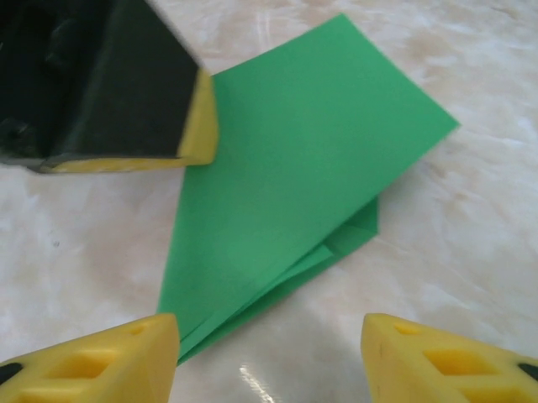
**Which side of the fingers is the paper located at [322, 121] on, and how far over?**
It comes to 2.6 cm to the right.

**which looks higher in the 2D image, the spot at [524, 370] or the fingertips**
In the 2D image, the fingertips appear higher than the spot at [524, 370].

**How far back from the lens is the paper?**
Roughly 16.0 cm from the viewpoint.

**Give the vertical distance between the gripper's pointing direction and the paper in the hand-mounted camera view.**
The paper is 3.9 cm up.

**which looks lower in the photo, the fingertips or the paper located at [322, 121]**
In the photo, the fingertips appear lower than the paper located at [322, 121].

